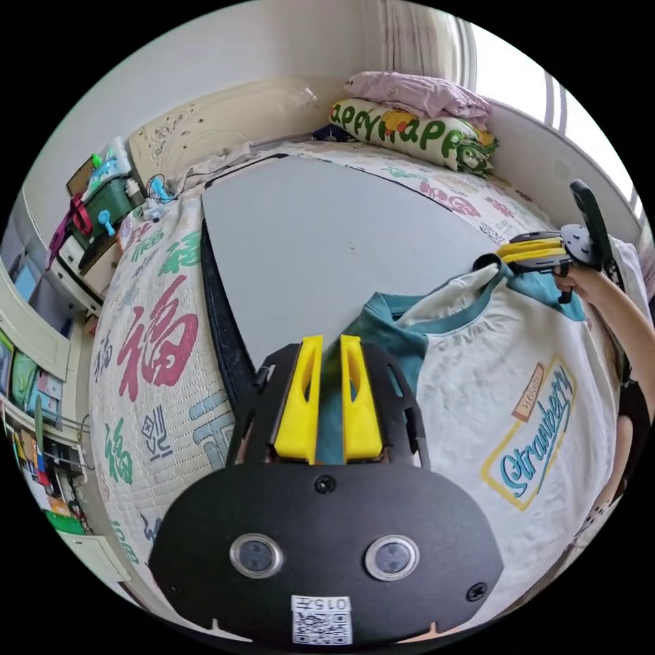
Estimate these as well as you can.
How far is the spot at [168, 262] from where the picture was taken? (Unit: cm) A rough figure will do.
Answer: 44
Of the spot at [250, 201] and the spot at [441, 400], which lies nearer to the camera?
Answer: spot at [441, 400]
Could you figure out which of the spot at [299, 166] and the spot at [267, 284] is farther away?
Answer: spot at [299, 166]
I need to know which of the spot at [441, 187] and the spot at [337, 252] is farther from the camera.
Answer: spot at [441, 187]
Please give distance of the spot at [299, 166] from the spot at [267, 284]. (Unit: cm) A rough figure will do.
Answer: 79
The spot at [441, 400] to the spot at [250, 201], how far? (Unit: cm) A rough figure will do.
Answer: 75
